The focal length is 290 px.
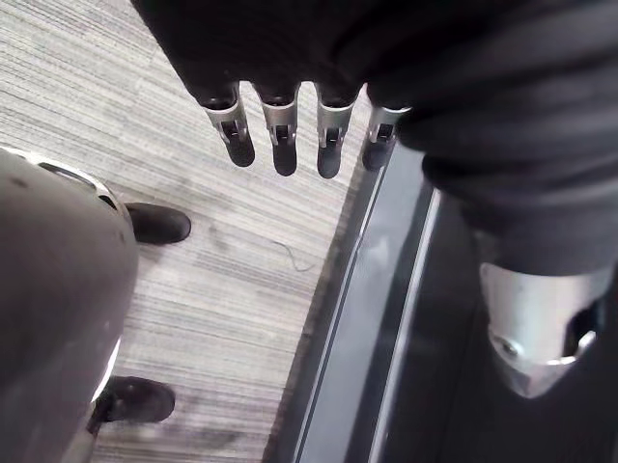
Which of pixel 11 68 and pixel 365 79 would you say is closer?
pixel 365 79

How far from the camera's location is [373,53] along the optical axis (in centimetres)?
6.1

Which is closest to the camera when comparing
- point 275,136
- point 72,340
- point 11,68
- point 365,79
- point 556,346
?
point 365,79

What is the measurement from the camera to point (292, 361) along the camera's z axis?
611 mm

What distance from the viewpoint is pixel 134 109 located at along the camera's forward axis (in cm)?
51.5

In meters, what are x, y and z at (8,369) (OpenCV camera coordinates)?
(-0.137, 0.058, 0.128)

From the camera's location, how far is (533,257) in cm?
7.6

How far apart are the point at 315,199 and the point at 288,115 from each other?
512mm

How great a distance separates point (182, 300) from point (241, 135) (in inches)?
18.75

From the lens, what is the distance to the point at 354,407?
0.51 meters

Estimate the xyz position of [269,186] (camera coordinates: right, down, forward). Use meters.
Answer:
(-0.099, -0.110, 0.607)

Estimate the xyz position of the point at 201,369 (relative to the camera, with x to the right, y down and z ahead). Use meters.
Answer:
(-0.215, 0.241, 0.545)

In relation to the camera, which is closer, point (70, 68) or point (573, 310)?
point (573, 310)

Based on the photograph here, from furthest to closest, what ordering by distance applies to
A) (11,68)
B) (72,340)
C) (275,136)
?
(11,68) > (72,340) > (275,136)

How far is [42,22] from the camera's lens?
1.512 ft

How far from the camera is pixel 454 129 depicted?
0.210 ft

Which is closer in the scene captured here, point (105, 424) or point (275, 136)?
point (275, 136)

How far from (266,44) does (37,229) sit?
0.551ft

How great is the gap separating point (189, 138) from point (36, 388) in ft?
1.61

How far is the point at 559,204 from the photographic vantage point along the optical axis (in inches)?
2.55

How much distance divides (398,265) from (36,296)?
0.51m

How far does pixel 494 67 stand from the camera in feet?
0.17

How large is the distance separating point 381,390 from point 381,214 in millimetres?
320
